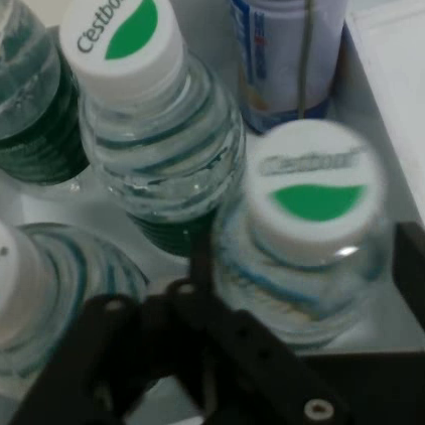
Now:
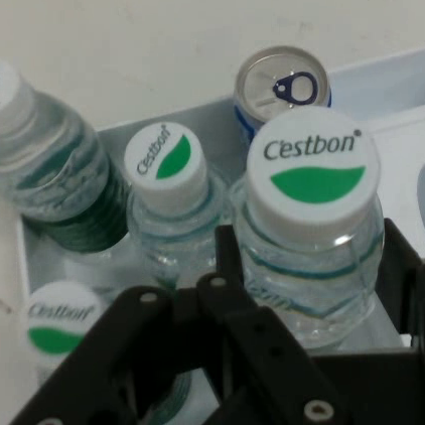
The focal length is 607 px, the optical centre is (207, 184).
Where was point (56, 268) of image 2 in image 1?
[12, 207]
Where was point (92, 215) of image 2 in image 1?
[42, 132]
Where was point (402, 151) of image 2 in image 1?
out of view
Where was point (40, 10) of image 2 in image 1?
out of view
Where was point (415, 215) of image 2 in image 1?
out of view
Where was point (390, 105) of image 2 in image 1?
out of view
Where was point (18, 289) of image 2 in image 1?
out of view
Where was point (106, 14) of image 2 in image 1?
out of view
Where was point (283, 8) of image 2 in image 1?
out of view
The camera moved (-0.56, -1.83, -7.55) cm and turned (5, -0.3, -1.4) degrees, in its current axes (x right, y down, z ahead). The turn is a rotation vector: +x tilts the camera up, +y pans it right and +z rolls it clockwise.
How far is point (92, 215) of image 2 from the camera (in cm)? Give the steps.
In image 1: (42, 132)
Lens distortion: small
Without the rotation = (42, 132) rotated by (-5, 0.3, 1.4) degrees = (47, 181)
Shift in x = 47 - 92 = -45 px
Pixels from centre = 47 - 207 = -160 px
Depth = (focal length · move right - pixels from centre · move ahead) / shift = (607 · (-0.56) - (-160) · (-7.55)) / (-45) = (-339.92 - 1208) / (-45) = -1547.92 / (-45) = 34.4 cm
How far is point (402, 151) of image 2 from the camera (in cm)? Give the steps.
In image 1: out of view, so can't triangulate
Depth ≈ 34.9 cm
